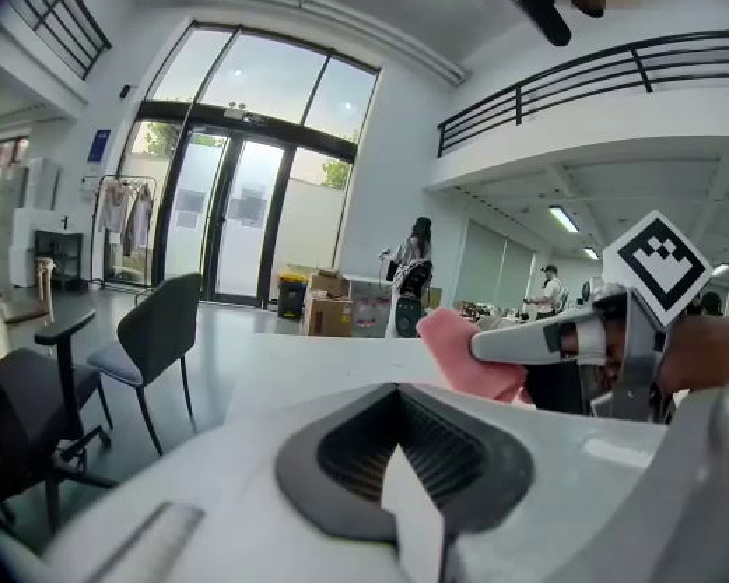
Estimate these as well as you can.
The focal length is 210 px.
[request] Note to self: check how much farther the spot at pixel (368, 207) is from the camera than the cloth at (451, 341).
[reply] 2.60 m
[request] depth from camera for the spot at pixel (389, 291)
[reply] 2.62 m
[request] How far into the scene is the spot at pixel (470, 249), counting from the camera?
[reply] 3.58 m
